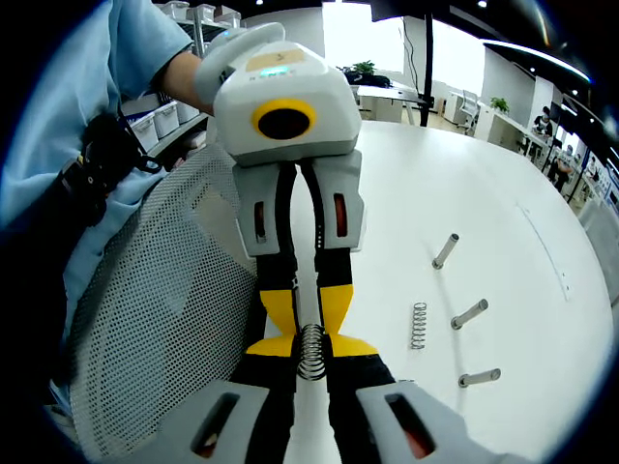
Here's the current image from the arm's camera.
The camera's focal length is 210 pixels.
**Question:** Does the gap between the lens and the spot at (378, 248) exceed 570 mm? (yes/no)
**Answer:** No

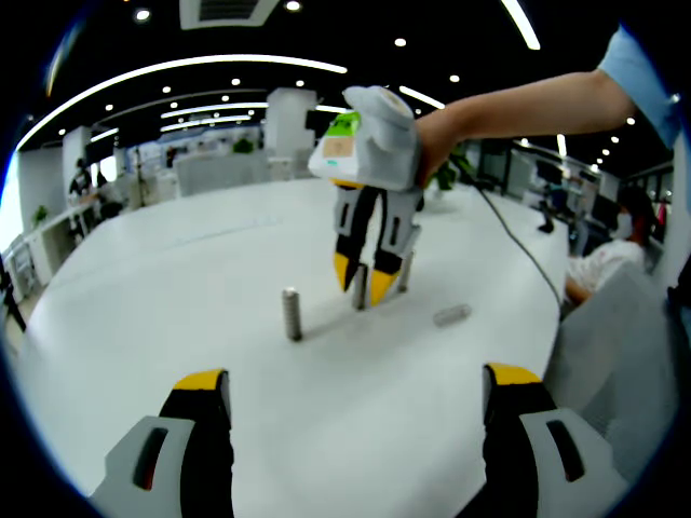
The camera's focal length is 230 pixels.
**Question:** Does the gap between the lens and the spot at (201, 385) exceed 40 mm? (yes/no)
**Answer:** Yes

